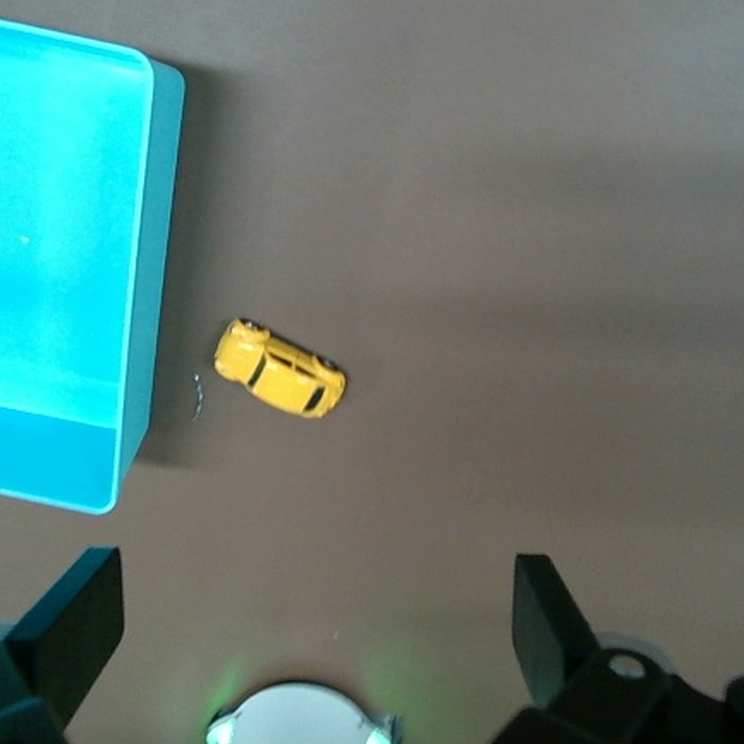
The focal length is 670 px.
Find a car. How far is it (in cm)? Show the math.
Position in the image: (280, 372)
Endpoints: (218, 341), (340, 402)
Apparent size = √((340 - 218)² + (402 - 341)²) = 136 px
True size ≈ 10.8 cm
Distance = focal length × true size / apparent size = 670 × 10.8 / 136 = 53.2 cm
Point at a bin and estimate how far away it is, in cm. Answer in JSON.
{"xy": [141, 263], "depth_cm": 45.2}
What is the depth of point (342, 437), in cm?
57.5
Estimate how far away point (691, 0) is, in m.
0.451
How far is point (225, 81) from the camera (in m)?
0.476
